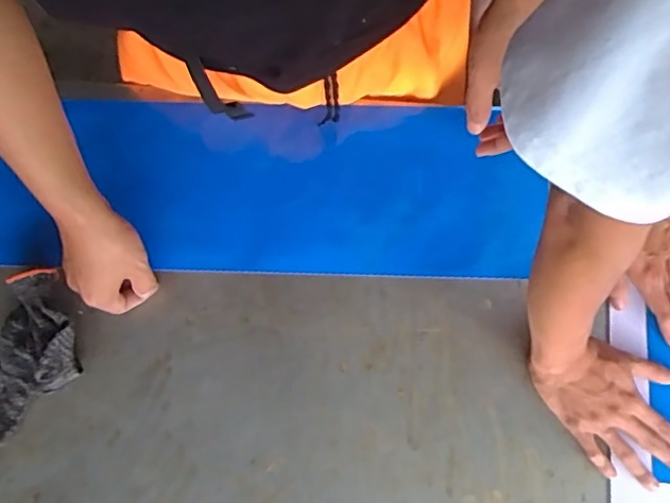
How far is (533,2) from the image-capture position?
452mm

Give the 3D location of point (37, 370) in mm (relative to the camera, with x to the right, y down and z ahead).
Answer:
(-297, 118, 596)

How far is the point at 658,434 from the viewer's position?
0.610m

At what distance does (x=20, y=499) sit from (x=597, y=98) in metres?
0.620

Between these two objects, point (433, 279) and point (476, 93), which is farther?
point (433, 279)

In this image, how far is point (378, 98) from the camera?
694 mm

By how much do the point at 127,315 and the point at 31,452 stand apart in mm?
164

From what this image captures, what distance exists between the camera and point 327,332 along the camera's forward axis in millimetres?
644

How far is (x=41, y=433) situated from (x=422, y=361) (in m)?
0.396

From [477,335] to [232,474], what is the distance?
0.289 meters

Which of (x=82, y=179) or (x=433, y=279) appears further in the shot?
(x=433, y=279)

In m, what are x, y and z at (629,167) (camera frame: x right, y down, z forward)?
(0.153, -0.045, 0.320)

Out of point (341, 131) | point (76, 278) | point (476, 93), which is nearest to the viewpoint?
point (476, 93)

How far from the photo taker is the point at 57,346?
599 mm

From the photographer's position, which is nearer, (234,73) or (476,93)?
(476,93)

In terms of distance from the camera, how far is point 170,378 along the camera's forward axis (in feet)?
2.064

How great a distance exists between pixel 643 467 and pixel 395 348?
0.264m

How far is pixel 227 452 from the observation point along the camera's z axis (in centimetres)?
61.3

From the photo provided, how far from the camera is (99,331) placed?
642mm

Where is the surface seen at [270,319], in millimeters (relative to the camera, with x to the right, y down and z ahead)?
(-70, 72, 645)

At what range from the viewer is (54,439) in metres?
0.610

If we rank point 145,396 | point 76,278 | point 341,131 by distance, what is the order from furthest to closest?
1. point 341,131
2. point 145,396
3. point 76,278

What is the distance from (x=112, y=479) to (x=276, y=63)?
1.422 feet
